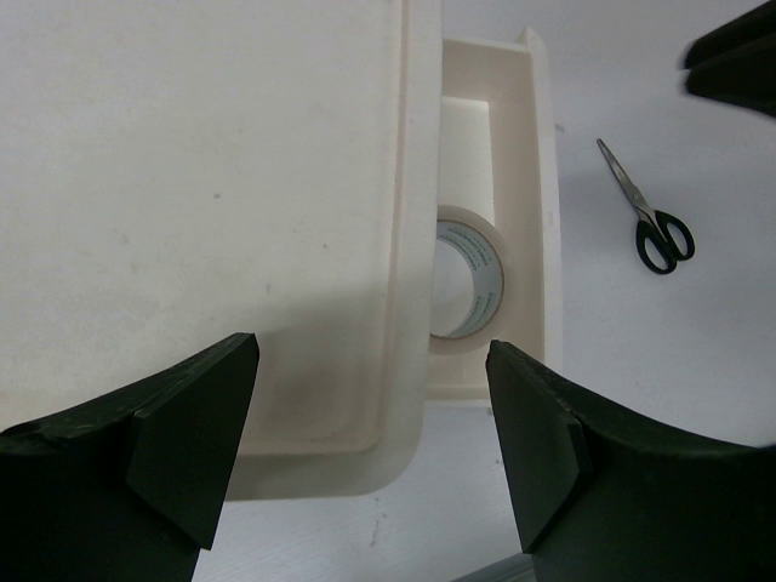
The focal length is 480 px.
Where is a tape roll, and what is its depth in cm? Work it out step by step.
Location: (462, 229)
Endpoints: (471, 349), (479, 216)
Span in pixels = √((479 − 471)² + (349 − 216)²) = 133 px
Real span ≈ 9.2 cm
Depth = focal length × real span / span in pixels = 480 × 9.2 / 133 = 33.2 cm
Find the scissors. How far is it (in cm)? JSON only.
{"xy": [652, 224], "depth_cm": 49.6}
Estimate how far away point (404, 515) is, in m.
0.41
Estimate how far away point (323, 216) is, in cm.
18.5
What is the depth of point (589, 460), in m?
0.07
